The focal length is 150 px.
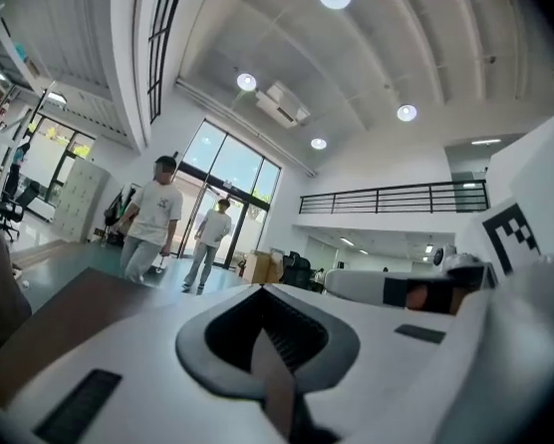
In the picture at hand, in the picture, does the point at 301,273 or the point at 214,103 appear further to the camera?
the point at 214,103

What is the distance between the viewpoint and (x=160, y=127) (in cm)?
292.9

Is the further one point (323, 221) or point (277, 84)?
point (323, 221)

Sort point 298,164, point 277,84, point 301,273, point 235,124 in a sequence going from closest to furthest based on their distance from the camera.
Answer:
point 301,273 → point 277,84 → point 235,124 → point 298,164

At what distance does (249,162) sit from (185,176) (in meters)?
2.380

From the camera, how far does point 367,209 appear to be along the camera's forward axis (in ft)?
14.353

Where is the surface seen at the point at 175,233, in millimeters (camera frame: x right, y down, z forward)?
(-2865, 380, 3739)

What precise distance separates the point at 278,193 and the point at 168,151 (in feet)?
13.108

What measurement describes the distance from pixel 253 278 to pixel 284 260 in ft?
4.986

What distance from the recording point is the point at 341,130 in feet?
16.300

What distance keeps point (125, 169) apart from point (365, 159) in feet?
23.832

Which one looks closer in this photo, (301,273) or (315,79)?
(301,273)

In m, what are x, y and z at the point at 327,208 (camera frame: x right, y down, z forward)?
(1.848, -0.497, 5.413)

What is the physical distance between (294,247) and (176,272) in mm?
4615

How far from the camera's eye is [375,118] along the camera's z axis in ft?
13.449

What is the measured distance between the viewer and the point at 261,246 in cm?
536.4

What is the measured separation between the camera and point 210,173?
169.93 inches

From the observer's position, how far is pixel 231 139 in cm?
471.6

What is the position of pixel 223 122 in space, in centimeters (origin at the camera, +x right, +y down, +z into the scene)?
(-171.3, -329.5, 415.7)

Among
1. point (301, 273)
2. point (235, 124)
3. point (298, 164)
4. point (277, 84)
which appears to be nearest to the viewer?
point (301, 273)

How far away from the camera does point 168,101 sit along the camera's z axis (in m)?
2.916

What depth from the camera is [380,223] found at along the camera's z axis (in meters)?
3.925

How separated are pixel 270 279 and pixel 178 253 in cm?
287.2
